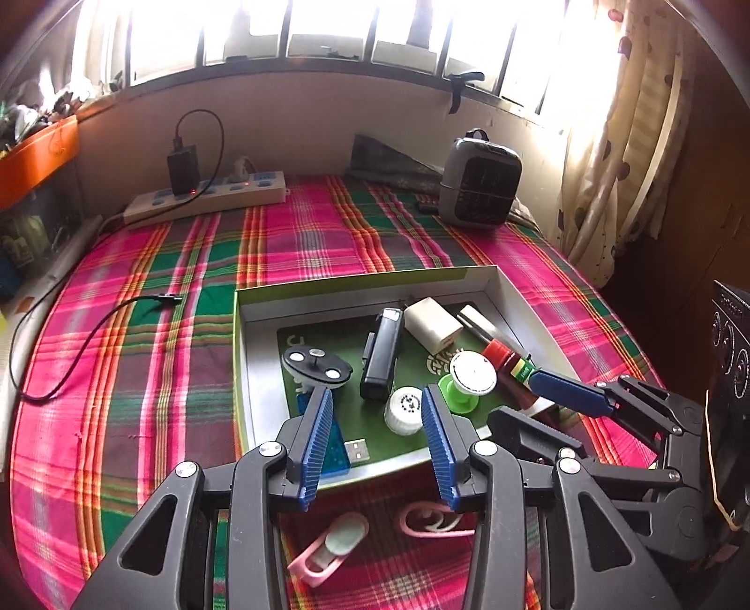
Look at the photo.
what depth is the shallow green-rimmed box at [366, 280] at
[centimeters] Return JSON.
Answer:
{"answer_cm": 23.1}
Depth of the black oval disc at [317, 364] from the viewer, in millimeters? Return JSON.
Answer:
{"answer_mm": 182}
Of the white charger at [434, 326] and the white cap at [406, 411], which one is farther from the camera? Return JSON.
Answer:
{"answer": "white charger"}
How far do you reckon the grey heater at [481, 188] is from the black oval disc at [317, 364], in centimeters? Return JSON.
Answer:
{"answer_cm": 32.4}
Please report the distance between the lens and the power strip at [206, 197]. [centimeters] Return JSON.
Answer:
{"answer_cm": 32.4}
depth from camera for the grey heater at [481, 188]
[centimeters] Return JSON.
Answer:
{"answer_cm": 34.9}
